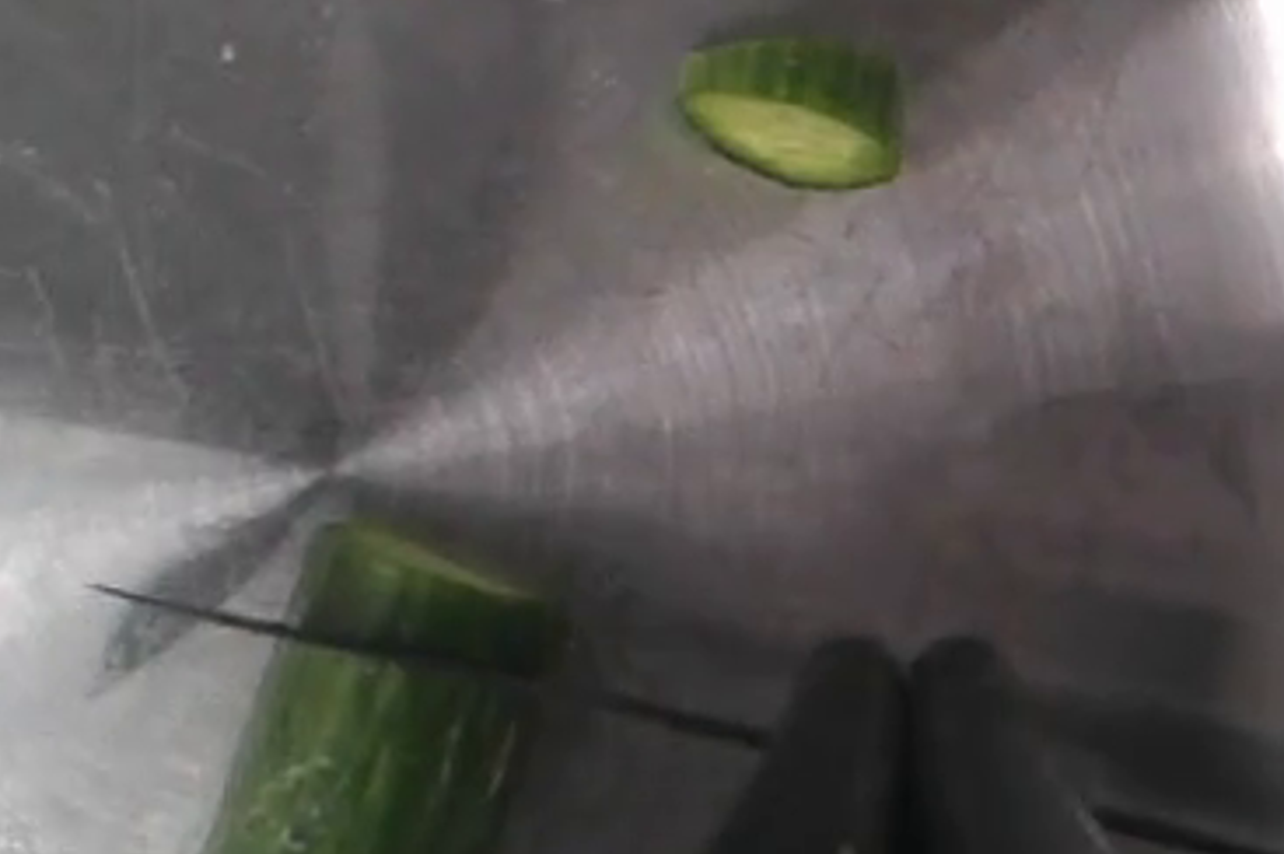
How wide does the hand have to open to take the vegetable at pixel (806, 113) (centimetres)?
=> 2.3 cm
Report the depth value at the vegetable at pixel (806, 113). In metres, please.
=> 0.175 m
